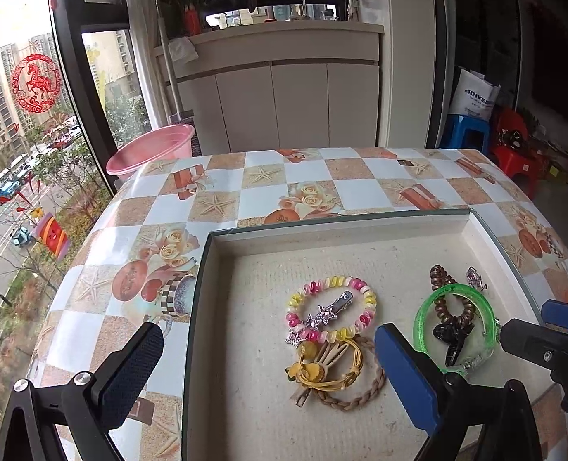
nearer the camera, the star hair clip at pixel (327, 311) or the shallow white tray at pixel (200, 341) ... The shallow white tray.
